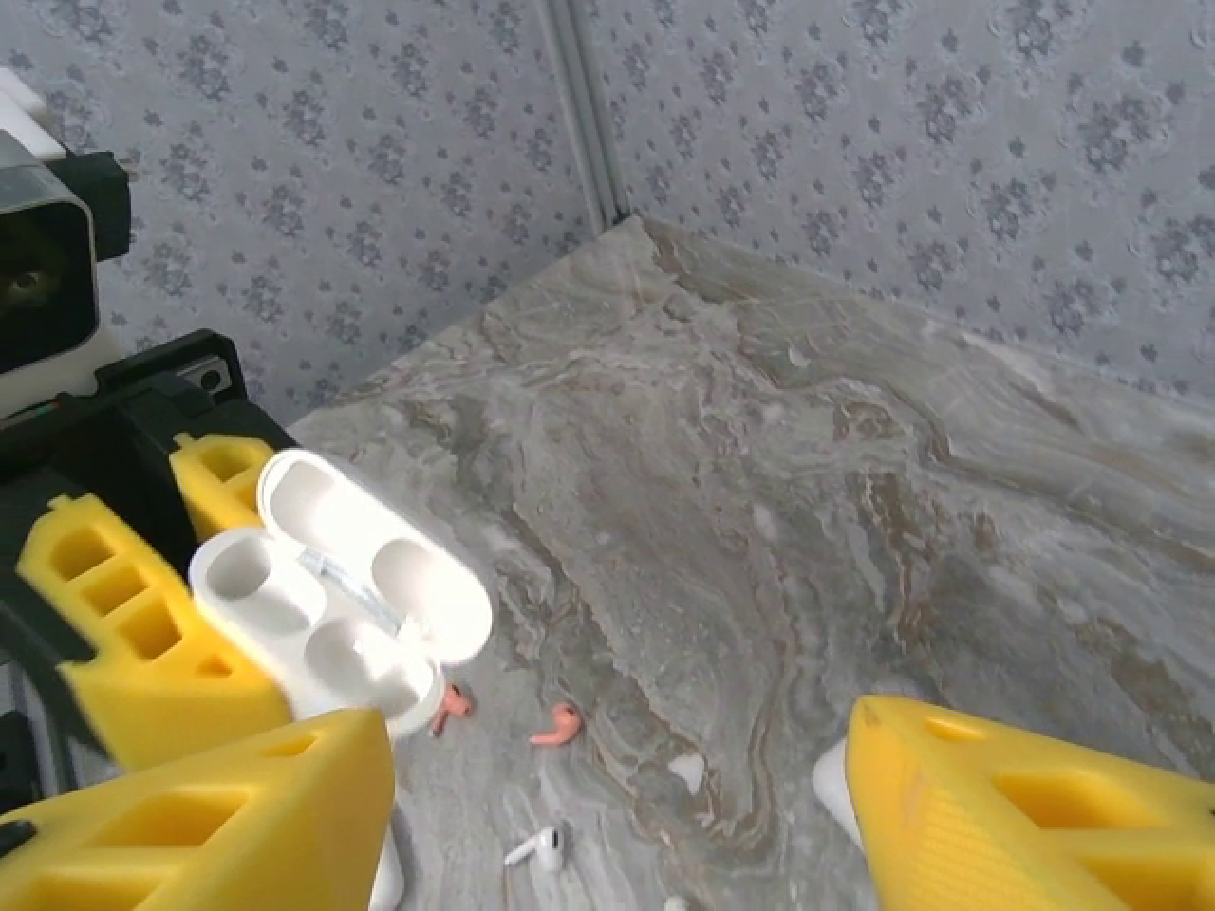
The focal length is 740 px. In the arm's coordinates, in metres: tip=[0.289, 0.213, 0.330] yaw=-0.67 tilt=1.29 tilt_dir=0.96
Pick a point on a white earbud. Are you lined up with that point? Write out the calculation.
White earbud: pixel (545, 843)
Spot straight below the gripper: below the image
Error right in the image ≈ -0.098 m
Error up in the image ≈ 0.106 m
Image right, in the arm's axes = (cos(yaw), sin(yaw)) = (cos(-0.67), sin(-0.67)) = (0.784, -0.621)
Image up, in the arm's axes = (-sin(yaw), cos(yaw)) = (0.621, 0.784)
Move = error right * image right + error up * image up = -0.098 * (0.784, -0.621) + 0.106 * (0.621, 0.784) = (-0.011, 0.144) m
Goal = tip + move = (0.289, 0.213) + (-0.011, 0.144) = (0.278, 0.357) m
Length of the move = sqrt((-0.011)^2 + 0.144^2) = 0.144 m
Lined up (within 0.02 m)? 0.144 >= 0.02, so no
